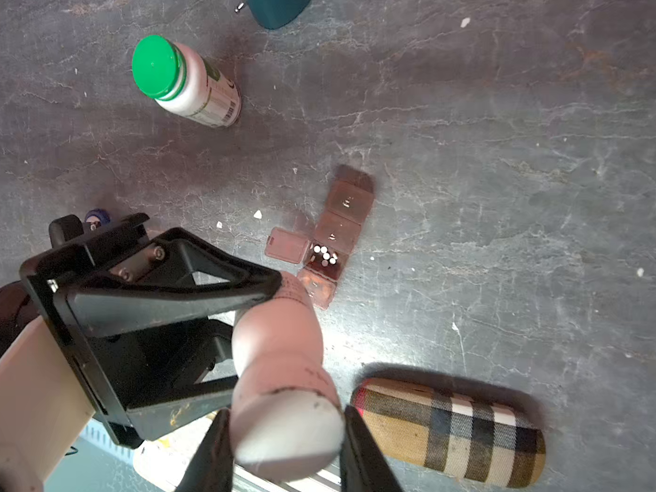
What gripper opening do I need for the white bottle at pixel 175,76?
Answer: 1.9 inches
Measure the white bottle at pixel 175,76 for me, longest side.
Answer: 4.1 inches
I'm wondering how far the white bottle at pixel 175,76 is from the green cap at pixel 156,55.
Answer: 0.8 inches
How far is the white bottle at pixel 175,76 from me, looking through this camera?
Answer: 9.3 inches
